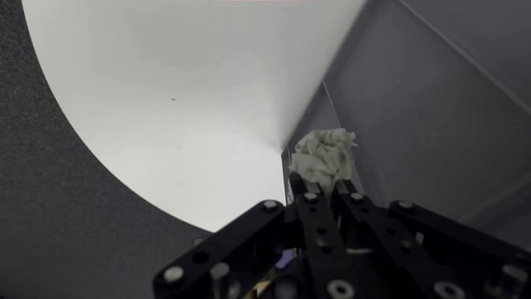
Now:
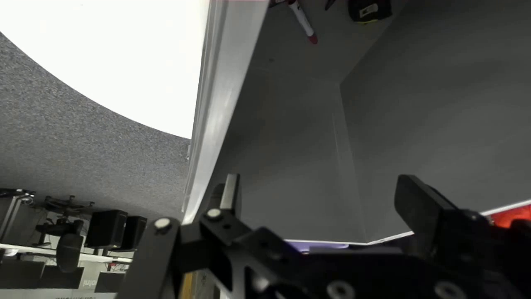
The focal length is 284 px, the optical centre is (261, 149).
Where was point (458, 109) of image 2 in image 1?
out of view
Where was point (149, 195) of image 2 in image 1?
out of view
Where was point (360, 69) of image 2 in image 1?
hidden
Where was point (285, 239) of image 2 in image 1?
out of view
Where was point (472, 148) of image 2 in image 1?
out of view
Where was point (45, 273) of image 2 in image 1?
out of view
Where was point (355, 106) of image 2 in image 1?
hidden
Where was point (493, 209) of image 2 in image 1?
out of view
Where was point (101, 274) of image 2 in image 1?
out of view
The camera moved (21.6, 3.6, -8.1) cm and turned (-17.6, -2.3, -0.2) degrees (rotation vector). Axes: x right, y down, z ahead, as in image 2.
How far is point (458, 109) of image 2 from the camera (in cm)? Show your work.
Same point in image 1: out of view, so can't triangulate
Estimated depth ≈ 43.0 cm
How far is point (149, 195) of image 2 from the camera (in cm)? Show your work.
Same point in image 1: out of view, so can't triangulate
Estimated depth ≈ 399.5 cm
